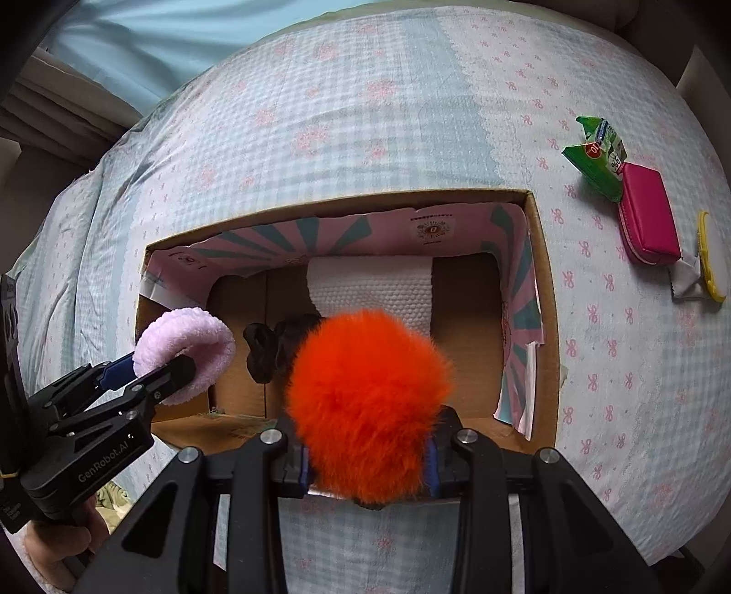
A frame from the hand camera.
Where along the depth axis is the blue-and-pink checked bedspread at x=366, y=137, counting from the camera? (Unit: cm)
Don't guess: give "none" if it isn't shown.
25.8 cm
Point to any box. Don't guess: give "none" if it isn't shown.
x=544, y=293
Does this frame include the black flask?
no
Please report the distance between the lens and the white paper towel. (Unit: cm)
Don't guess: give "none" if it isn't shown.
20.4 cm
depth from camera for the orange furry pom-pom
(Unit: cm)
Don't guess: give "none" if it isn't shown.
7.6 cm
